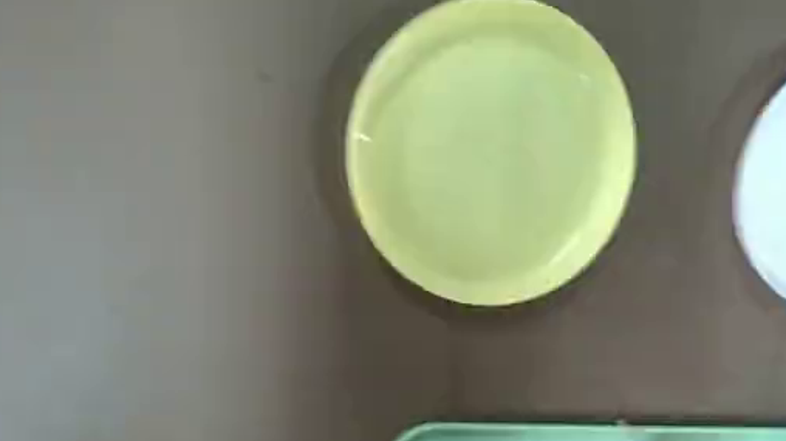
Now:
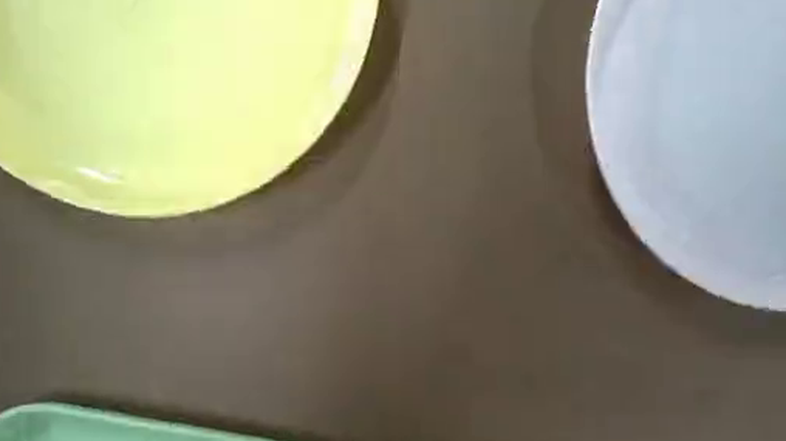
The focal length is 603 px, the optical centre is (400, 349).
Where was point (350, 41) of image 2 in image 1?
[613, 190]
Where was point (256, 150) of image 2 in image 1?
[560, 257]
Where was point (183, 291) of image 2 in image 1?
[508, 343]
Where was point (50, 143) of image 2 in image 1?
[438, 265]
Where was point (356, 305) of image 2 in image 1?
[607, 337]
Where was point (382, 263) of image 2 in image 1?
[622, 311]
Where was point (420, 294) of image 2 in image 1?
[642, 326]
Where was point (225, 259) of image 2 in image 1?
[533, 320]
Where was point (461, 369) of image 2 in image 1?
[665, 366]
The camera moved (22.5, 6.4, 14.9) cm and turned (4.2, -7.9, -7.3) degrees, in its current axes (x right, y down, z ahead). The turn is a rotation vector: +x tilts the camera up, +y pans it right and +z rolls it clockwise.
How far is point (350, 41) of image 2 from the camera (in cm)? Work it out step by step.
Same point in image 1: (613, 190)
Lens distortion: small
Corrected for the turn = (613, 190) rotated by (-4.2, 7.9, 7.3) degrees = (725, 263)
Shift in x = 725 - 350 = 375 px
Pixels from centre = 725 - 400 = 325 px
Depth = (focal length × move right - pixels from centre × move ahead) / shift = (603 × 22.5 - 325 × 14.9) / 375 = (13567.5 - 4842.5) / 375 = 8725 / 375 = 23.3 cm
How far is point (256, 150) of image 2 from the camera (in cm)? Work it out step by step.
Same point in image 1: (560, 257)
Lens distortion: small
Corrected for the turn = (560, 257) rotated by (-4.2, 7.9, 7.3) degrees = (659, 326)
Shift in x = 659 - 256 = 403 px
Pixels from centre = 659 - 400 = 259 px
Depth = (focal length × move right - pixels from centre × move ahead) / shift = (603 × 22.5 - 259 × 14.9) / 403 = (13567.5 - 3859.1) / 403 = 9708.4 / 403 = 24.1 cm
